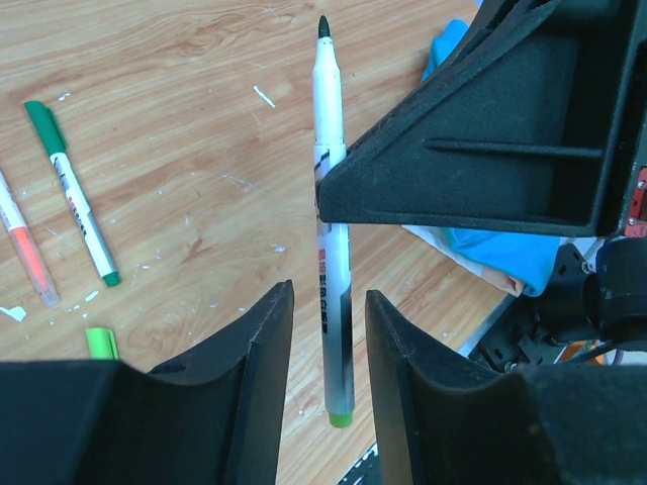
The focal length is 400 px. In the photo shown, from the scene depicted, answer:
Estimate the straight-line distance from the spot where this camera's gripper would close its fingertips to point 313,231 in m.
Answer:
0.194

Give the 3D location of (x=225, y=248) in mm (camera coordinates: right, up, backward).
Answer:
(-80, -1, -306)

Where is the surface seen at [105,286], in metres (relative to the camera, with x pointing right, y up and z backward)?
(-0.152, -0.027, -0.266)

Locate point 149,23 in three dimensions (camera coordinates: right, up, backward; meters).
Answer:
(-0.155, 0.191, -0.335)

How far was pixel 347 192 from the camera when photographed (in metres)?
0.113

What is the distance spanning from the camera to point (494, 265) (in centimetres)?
36.6

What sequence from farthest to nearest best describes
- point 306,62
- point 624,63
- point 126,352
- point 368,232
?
point 306,62 → point 368,232 → point 126,352 → point 624,63

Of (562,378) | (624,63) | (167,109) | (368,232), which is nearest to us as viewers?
(562,378)

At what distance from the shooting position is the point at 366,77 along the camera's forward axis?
1.372ft

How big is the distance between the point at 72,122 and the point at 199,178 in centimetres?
9.7

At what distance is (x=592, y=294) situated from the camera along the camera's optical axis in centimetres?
34.9

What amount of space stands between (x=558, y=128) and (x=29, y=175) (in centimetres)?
31.2

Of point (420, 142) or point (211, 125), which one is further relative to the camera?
point (211, 125)

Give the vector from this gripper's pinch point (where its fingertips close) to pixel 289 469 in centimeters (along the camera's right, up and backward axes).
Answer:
(-2.8, -14.1, -13.0)

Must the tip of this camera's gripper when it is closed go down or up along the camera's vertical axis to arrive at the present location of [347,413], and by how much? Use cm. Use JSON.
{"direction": "down", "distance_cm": 3.6}

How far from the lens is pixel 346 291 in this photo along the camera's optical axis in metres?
0.122

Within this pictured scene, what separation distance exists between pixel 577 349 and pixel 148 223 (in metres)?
0.416

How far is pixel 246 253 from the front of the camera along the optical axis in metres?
0.312

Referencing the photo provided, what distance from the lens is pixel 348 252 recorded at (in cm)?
12.3

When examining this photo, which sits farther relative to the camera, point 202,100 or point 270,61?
point 270,61

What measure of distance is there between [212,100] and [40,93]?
12.3 cm

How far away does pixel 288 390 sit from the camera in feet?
0.967

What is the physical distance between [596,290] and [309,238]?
255 millimetres

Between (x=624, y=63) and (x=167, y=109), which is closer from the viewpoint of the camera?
(x=624, y=63)

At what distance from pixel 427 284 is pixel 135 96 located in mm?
298

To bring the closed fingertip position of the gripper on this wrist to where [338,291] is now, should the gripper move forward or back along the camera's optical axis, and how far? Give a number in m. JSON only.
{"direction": "back", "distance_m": 0.028}

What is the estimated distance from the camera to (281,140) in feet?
1.162
